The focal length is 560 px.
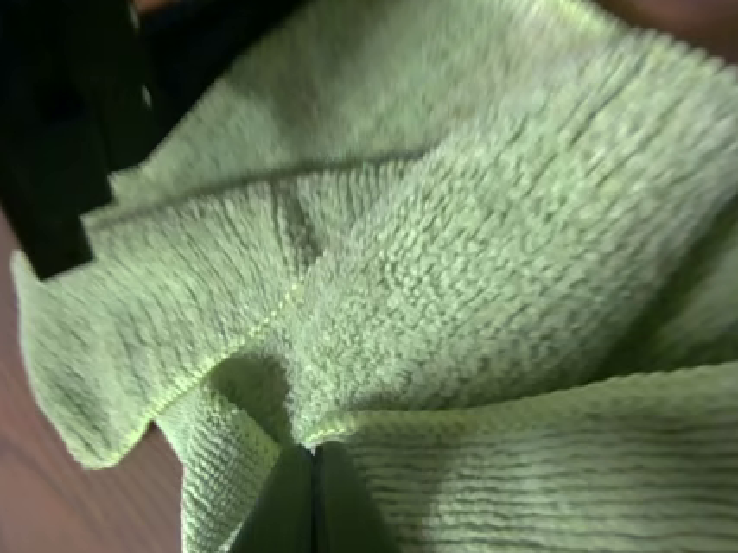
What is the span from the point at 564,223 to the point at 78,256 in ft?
0.324

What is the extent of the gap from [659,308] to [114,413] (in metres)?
0.171

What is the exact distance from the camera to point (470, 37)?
0.425 feet

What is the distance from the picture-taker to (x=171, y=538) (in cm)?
18.8

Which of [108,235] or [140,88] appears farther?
[108,235]

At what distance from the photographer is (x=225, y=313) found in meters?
0.152

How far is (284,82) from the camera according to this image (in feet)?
0.496

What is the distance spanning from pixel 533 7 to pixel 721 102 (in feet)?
0.157

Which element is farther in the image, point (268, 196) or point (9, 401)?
point (9, 401)

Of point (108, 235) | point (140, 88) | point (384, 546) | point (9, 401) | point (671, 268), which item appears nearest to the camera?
point (384, 546)

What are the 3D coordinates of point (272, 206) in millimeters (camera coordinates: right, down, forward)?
(-25, -18, 145)

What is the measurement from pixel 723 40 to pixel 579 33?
24 millimetres

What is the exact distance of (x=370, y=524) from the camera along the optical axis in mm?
68

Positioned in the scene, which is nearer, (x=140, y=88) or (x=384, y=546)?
(x=384, y=546)

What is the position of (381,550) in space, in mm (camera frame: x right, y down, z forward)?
(1, 31, 63)

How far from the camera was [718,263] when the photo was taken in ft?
0.335

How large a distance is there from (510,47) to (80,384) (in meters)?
0.178

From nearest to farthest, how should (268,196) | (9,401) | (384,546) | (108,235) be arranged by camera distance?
(384,546), (268,196), (108,235), (9,401)

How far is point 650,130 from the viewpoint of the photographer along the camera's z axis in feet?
0.315

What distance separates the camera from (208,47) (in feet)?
0.487

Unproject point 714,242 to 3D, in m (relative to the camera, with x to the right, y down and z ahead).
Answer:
(0.058, -0.006, 0.102)

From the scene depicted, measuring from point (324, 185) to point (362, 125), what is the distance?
0.68 inches

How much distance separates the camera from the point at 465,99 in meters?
0.128
